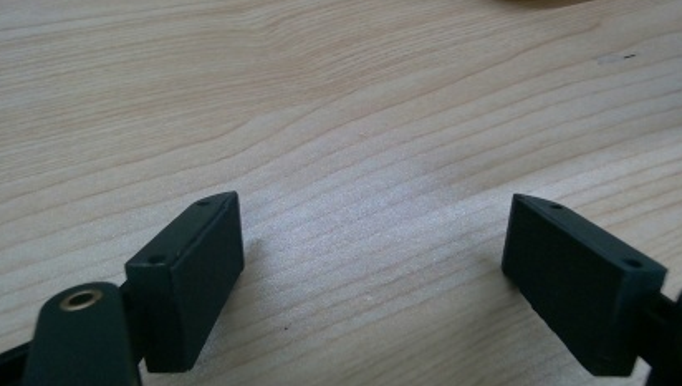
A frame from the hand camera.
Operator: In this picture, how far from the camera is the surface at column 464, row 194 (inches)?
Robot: 4.6 inches
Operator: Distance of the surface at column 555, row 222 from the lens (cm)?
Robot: 7.2 centimeters
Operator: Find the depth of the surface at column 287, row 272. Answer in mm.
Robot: 105 millimeters
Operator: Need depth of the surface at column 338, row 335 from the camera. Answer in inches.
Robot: 3.8 inches
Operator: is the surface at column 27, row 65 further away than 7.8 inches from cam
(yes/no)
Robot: no
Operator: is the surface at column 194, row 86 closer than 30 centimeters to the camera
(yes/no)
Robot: yes
